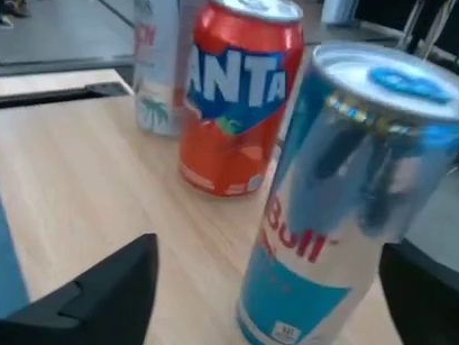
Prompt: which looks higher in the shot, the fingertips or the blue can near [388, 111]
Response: the blue can near [388, 111]

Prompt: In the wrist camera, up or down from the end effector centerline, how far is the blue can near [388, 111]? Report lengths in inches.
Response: up: 1.7

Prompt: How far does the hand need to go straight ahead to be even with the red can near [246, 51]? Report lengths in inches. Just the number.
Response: 4.1

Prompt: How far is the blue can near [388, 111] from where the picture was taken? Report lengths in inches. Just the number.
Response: 3.7

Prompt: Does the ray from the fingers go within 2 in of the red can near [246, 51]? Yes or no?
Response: no

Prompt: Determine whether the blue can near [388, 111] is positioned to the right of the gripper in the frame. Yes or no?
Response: yes

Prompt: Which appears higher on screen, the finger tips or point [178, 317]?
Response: the finger tips

